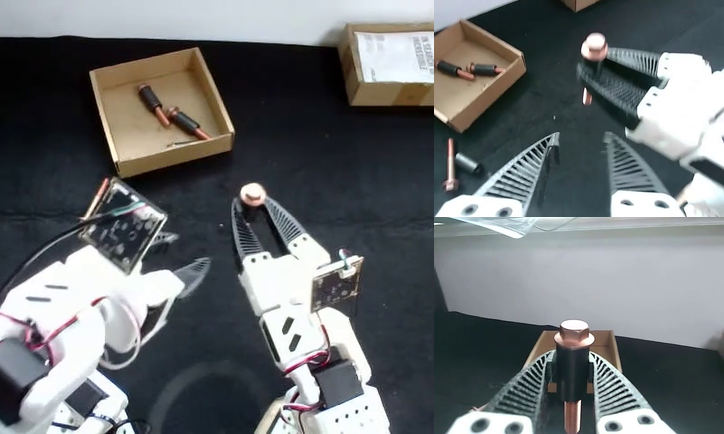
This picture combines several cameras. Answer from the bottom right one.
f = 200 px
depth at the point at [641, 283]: 45 cm
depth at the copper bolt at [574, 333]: 12 cm
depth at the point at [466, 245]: 57 cm
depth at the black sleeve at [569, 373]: 12 cm
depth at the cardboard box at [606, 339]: 45 cm
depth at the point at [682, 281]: 42 cm
